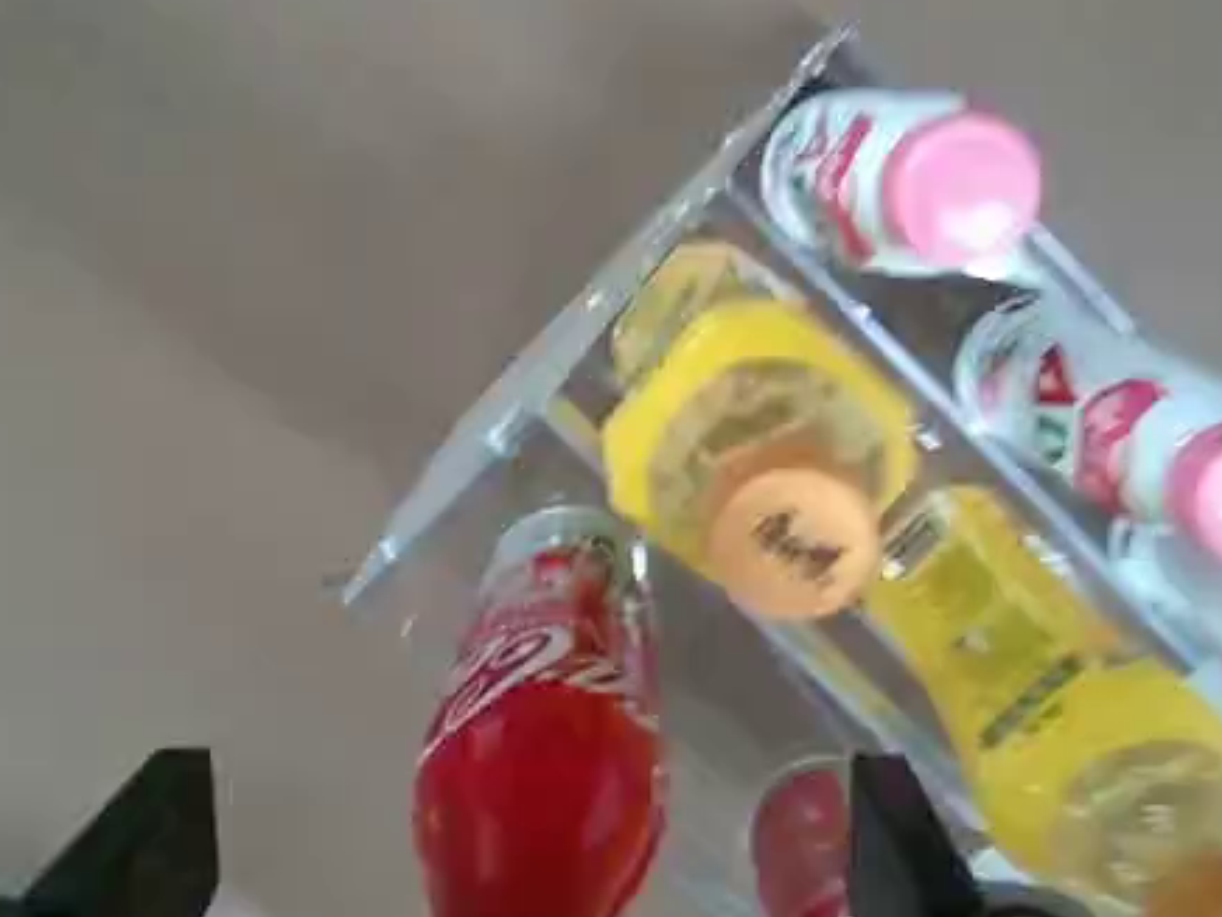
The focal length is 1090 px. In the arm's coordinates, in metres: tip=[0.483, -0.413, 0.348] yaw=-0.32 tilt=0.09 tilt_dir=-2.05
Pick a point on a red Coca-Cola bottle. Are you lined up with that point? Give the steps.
Red Coca-Cola bottle: pixel (539, 772)
Where the gripper would land: (550, 691)
Error right in the image ≈ -0.001 m
Error up in the image ≈ -0.007 m
Image right, in the arm's axes = (cos(yaw), sin(yaw)) = (cos(-0.32), sin(-0.32)) = (0.949, -0.315)
Image up, in the arm's axes = (-sin(yaw), cos(yaw)) = (0.315, 0.949)
Move = error right × image right + error up × image up = -0.001 × (0.949, -0.315) + (-0.007) × (0.315, 0.949) = (-0.003, -0.006) m
New position = tip + move = (0.483, -0.413) + (-0.003, -0.006) = (0.480, -0.419) m
Distance to move = √((-0.003)² + (-0.006)²) = 0.007 m
Lined up (within 0.02 m)? 0.007 < 0.02, so yes
